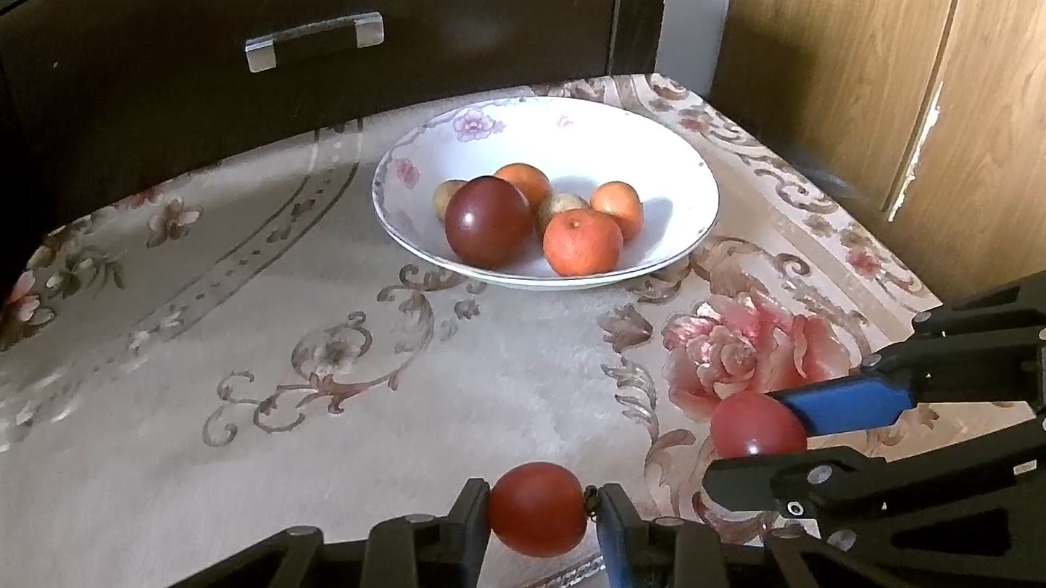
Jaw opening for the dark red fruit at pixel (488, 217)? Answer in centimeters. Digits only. 3.7
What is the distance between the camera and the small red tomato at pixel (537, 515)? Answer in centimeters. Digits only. 13.4
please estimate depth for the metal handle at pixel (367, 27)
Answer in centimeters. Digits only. 26.1
